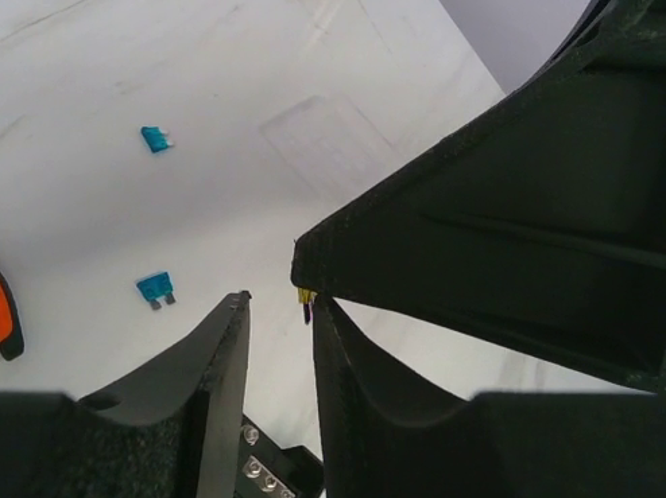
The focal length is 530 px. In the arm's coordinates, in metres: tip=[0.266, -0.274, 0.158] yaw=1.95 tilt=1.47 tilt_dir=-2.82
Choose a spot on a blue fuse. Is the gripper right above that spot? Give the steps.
Blue fuse: pixel (155, 288)
Going straight down, the gripper lands at: (258, 299)
Error right in the image ~ 0.007 m (as if seen from straight overhead; perspective puts the point's pixel left of the landing spot)
Error up in the image ~ 0.071 m
Image right, in the arm's axes = (cos(yaw), sin(yaw)) = (cos(1.95), sin(1.95)) = (-0.370, 0.929)
Image up, in the arm's axes = (-sin(yaw), cos(yaw)) = (-0.929, -0.370)
Move = error right * image right + error up * image up = 0.007 * (-0.370, 0.929) + 0.071 * (-0.929, -0.370) = (-0.069, -0.020) m
New position = tip + move = (0.266, -0.274) + (-0.069, -0.020) = (0.197, -0.294) m
Length of the move = sqrt((-0.069)**2 + (-0.020)**2) = 0.072 m
Lined up (within 0.02 m)? 0.072 >= 0.02, so no
